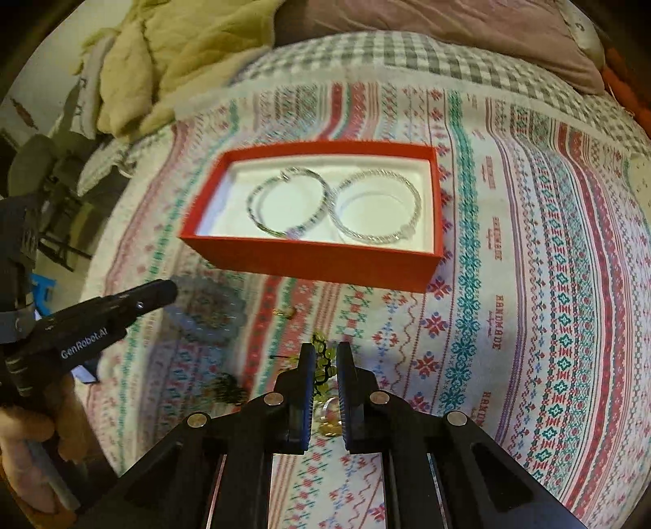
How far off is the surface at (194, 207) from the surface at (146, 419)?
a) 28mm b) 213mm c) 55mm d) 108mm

b)

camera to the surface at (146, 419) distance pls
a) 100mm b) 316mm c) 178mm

c)

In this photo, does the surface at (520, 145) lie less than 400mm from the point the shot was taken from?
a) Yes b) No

a)

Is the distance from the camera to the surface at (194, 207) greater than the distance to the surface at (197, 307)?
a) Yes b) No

b)

